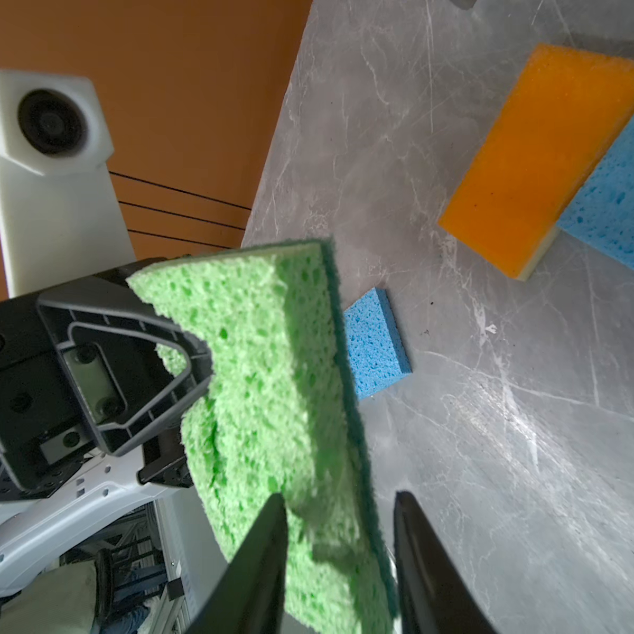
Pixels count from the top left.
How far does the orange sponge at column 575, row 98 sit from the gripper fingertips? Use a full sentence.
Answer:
The separation between the fingertips and the orange sponge at column 575, row 98 measures 22.9 cm.
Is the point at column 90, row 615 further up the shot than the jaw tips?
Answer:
No.
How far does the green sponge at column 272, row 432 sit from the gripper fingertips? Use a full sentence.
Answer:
The separation between the fingertips and the green sponge at column 272, row 432 measures 2.6 cm.
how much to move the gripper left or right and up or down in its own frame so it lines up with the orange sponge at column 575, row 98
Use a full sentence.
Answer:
To line the gripper up with the orange sponge at column 575, row 98 in its own frame, it should move 13.2 cm right and 9.6 cm up.
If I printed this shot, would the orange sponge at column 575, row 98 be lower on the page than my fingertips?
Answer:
No.
